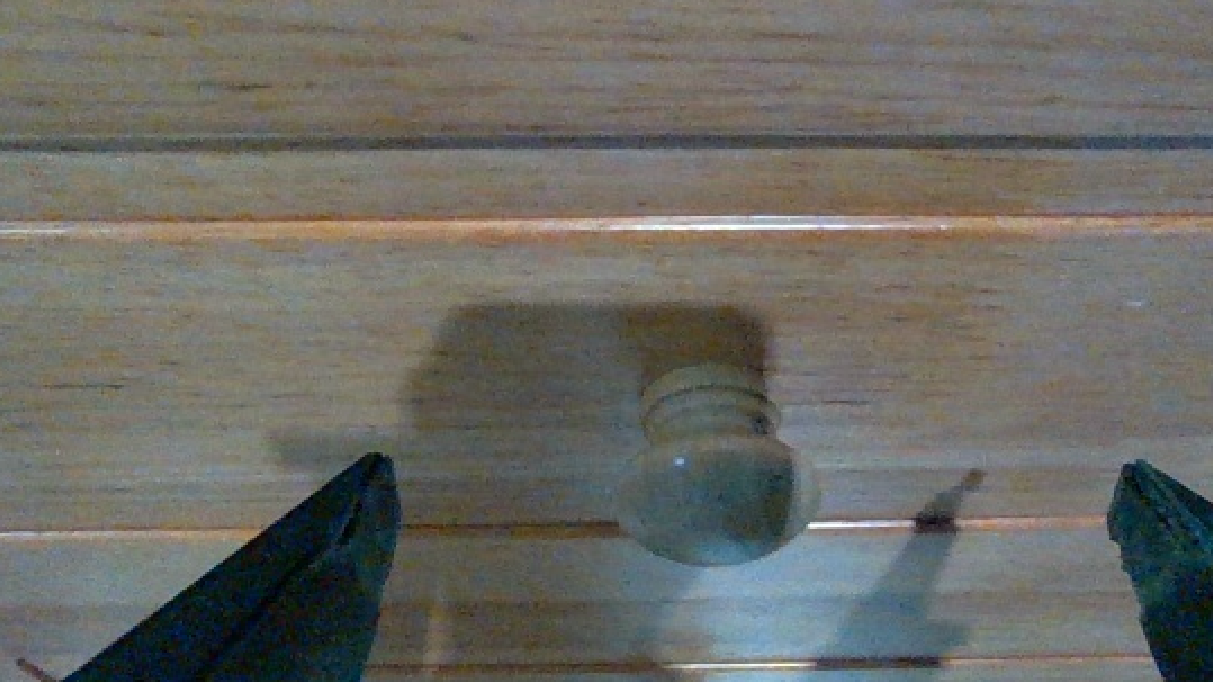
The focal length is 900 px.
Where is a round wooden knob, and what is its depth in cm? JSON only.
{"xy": [714, 494], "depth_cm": 10.2}
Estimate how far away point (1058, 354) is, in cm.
10.8
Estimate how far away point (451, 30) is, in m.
0.073
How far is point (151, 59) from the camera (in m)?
0.074
